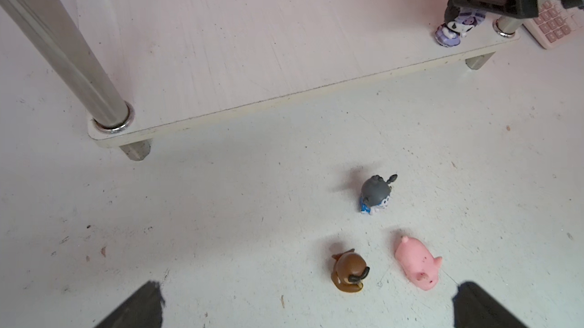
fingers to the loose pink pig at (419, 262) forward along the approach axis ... 0.142 meters
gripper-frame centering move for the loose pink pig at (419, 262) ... 0.106 meters right; 0.148 meters down
